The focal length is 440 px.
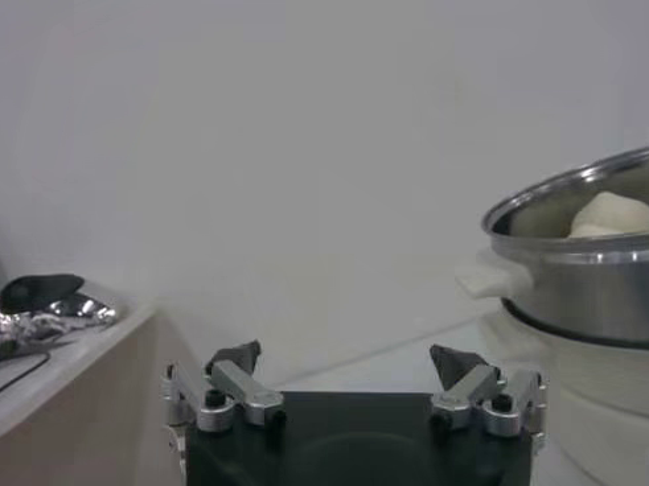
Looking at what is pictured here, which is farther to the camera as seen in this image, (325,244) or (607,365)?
(325,244)

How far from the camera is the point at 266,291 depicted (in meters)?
0.705

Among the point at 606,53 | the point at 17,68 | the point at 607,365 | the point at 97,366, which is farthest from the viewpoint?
the point at 97,366

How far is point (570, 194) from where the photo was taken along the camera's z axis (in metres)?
0.451

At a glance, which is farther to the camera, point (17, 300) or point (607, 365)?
point (17, 300)

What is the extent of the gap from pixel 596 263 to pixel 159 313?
0.647 meters

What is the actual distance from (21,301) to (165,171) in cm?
28.5

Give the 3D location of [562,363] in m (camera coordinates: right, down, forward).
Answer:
(0.178, 0.090, 0.320)

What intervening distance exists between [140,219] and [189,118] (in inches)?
7.03

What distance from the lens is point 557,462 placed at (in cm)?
38.6

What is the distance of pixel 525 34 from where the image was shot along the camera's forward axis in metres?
0.604

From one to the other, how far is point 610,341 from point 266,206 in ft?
1.643

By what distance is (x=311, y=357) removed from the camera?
2.377ft

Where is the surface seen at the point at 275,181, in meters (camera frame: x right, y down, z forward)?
(-0.075, -0.094, 0.668)

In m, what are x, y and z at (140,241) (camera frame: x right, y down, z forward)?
(-0.295, -0.003, 0.699)

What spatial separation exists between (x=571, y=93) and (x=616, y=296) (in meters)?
0.463

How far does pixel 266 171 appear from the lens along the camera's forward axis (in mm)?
665

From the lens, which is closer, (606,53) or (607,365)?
(607,365)

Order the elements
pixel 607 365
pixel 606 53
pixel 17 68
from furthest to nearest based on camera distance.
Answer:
pixel 17 68 > pixel 606 53 > pixel 607 365

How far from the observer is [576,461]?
352 mm

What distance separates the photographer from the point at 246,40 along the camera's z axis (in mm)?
632

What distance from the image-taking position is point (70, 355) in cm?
54.6

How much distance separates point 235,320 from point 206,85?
0.370m
